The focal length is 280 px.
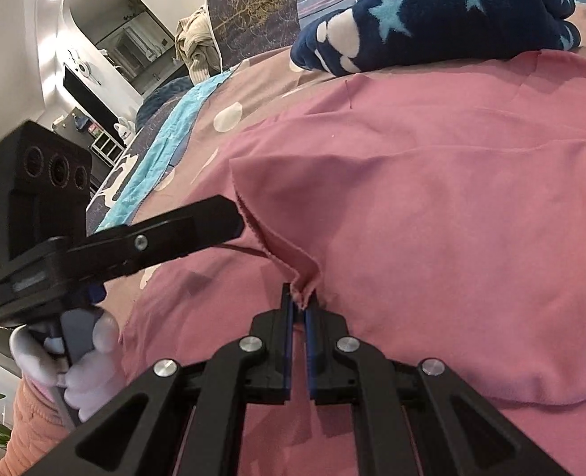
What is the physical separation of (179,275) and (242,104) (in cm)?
41.6

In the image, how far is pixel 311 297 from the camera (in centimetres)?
11.2

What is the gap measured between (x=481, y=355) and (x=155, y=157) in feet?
2.285

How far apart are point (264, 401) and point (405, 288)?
6.6 centimetres

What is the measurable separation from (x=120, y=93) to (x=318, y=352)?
3260 millimetres

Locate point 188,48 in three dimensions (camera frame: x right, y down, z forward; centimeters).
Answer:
(-48.6, -86.4, 97.9)

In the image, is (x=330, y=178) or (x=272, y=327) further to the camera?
(x=330, y=178)

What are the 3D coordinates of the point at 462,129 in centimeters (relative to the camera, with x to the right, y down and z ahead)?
(9.5, -5.9, 12.4)

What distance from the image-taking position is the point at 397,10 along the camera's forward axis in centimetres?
16.1

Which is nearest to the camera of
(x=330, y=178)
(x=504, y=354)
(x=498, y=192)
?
(x=504, y=354)

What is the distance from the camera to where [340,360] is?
0.076 metres

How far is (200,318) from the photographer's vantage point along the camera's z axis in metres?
0.163

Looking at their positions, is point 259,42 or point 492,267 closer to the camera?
point 492,267

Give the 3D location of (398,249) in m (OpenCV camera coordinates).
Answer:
(0.044, 0.005, 0.111)

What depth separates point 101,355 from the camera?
120mm

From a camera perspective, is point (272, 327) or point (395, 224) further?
point (395, 224)

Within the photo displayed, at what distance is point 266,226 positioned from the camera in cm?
13.7

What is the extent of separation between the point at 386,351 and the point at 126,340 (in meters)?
0.218

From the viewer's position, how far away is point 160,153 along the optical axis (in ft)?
1.938

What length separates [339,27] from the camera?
23.6 centimetres

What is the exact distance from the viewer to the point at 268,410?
0.330 ft

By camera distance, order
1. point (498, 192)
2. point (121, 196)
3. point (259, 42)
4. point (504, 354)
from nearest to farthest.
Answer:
1. point (504, 354)
2. point (498, 192)
3. point (121, 196)
4. point (259, 42)

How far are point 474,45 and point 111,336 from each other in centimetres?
31.0
